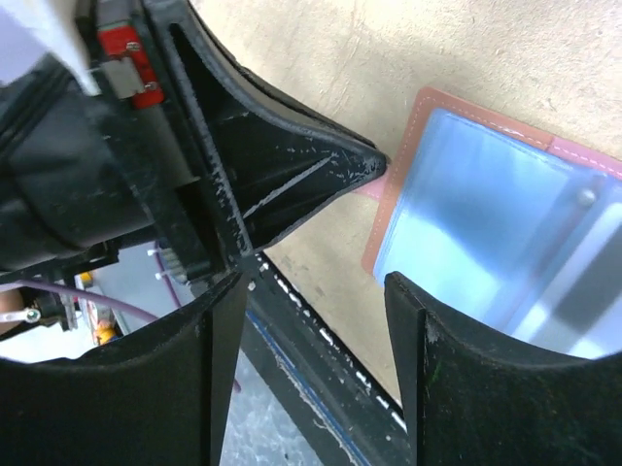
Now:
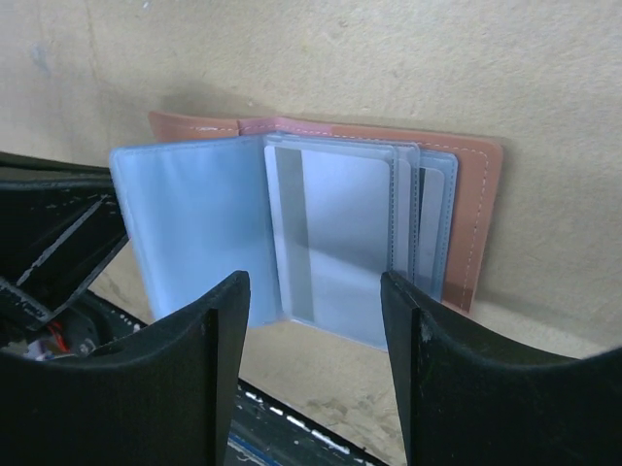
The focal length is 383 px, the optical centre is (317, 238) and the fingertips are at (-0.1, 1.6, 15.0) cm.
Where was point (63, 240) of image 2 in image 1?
[288, 186]
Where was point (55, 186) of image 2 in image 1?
[308, 134]
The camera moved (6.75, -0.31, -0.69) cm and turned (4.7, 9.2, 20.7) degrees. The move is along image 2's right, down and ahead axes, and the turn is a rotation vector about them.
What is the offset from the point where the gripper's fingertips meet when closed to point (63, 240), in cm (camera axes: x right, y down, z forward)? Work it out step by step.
Match in image 1: (288, 186)
Lens distortion: small
Without the rotation = (288, 186) rotated by (-4.7, -9.2, -20.7) degrees = (215, 241)
Disparity in x = 215 - 63 = 152 px
Pixels from centre = 215 - 317 = -102 px
Depth = (focal length * move right - pixels from centre * move ahead) / disparity = (383 * 6.75 - (-102) * (-0.69)) / 152 = (2585.25 - 70.38) / 152 = 2514.87 / 152 = 16.5 cm
Right of the camera ≈ -11.1 cm
Down from the camera ≈ 0.1 cm
From the fingertips = (right, down, depth) - fingertips = (-11.1, 0.1, 16.5) - (-0.1, 1.6, 15.0) = (-11.0, -1.5, 1.5) cm
If I closed now, would that point be between the fingertips? no
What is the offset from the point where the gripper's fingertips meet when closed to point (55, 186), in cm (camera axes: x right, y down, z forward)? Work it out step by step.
Match in image 1: (308, 134)
Lens distortion: small
Without the rotation = (308, 134) rotated by (-4.7, -9.2, -20.7) degrees = (217, 185)
Disparity in x = 217 - 55 = 162 px
Pixels from centre = 217 - 317 = -100 px
Depth = (focal length * move right - pixels from centre * move ahead) / disparity = (383 * 6.75 - (-100) * (-0.69)) / 162 = (2585.25 - 69) / 162 = 2516.25 / 162 = 15.5 cm
Right of the camera = (x - centre x) * depth / focal length = (55 - 317) * 15.5 / 383 = -10.6 cm
Down from the camera = (y - centre y) * depth / focal length = (186 - 238) * 15.5 / 383 = -2.1 cm
From the fingertips = (right, down, depth) - fingertips = (-10.6, -2.1, 15.5) - (-0.1, 1.6, 15.0) = (-10.5, -3.7, 0.5) cm
If I closed now, would that point be between the fingertips? no
